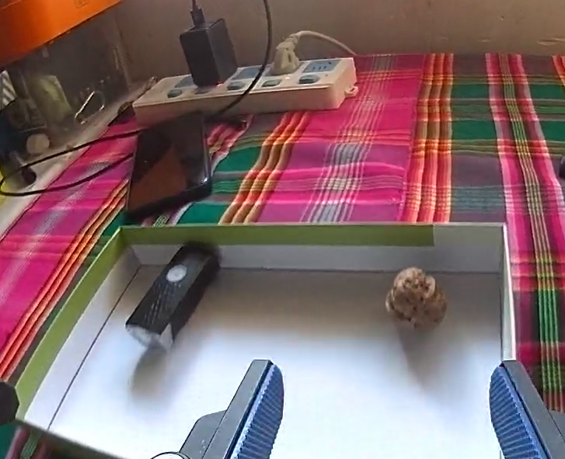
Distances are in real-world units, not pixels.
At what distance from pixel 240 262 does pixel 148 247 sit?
0.223 ft

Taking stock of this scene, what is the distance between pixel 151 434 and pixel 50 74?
0.50 m

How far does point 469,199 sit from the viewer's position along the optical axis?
0.29 m

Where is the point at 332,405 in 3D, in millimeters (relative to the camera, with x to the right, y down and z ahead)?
(21, 80, 208)

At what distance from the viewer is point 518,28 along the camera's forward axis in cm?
47.5

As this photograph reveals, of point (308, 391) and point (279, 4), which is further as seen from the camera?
point (279, 4)

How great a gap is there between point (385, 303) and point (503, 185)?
12.7cm

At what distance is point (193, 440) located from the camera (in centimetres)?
8.7

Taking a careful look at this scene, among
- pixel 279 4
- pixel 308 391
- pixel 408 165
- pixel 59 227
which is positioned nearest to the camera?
pixel 308 391

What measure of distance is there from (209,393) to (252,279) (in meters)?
0.08

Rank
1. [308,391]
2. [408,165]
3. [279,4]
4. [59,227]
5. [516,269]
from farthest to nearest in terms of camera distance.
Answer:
[279,4] → [59,227] → [408,165] → [516,269] → [308,391]

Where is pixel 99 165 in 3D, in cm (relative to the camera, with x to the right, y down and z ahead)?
(-19.8, -6.8, 48.4)

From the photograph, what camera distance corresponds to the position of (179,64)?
65.9 cm

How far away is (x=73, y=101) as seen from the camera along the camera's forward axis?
1.928ft

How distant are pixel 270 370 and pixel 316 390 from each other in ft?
0.37

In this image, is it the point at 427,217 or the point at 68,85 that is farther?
the point at 68,85

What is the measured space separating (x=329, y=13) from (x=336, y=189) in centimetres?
32.2

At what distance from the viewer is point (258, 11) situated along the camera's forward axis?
57.9 cm

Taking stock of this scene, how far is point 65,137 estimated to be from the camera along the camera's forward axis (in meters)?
0.58

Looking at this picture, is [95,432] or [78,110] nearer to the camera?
[95,432]

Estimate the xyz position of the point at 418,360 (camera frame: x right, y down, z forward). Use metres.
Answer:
(0.063, 0.062, 0.212)

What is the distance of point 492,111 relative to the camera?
0.38 m

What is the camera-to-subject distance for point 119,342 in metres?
0.28
